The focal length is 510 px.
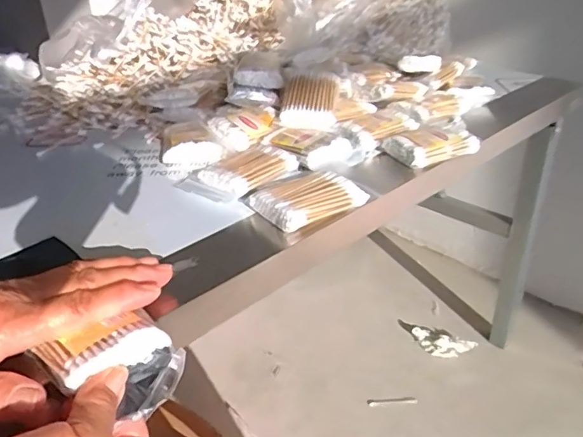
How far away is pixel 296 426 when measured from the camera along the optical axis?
77.0 cm

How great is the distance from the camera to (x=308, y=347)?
0.920 meters

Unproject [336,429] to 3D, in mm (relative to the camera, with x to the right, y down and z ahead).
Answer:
(69, 318, 765)

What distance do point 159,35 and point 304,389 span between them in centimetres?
59.3

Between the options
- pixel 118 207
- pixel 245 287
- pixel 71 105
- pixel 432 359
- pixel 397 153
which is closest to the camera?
pixel 245 287

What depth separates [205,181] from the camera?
444 millimetres

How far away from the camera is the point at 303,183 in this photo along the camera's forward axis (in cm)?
41.6

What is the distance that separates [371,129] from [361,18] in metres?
0.274

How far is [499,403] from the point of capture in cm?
79.2

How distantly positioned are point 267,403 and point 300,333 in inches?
6.84

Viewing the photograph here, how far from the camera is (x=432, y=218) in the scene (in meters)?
1.093

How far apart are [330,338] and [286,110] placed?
535 millimetres

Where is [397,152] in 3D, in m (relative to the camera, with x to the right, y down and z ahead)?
(0.100, -0.063, 0.478)

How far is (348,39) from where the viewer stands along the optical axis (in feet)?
2.315

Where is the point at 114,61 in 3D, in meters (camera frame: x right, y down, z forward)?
(-0.253, -0.225, 0.724)

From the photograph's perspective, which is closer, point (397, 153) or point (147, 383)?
point (147, 383)

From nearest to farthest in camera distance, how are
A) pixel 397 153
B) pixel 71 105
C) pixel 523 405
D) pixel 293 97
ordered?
pixel 397 153 < pixel 293 97 < pixel 71 105 < pixel 523 405

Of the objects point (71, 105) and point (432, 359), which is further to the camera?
point (432, 359)

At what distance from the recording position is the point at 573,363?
2.766ft

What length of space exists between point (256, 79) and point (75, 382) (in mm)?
403

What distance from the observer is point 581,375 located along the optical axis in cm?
82.1

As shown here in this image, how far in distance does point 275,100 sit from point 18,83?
1.485ft

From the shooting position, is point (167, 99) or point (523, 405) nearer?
point (167, 99)
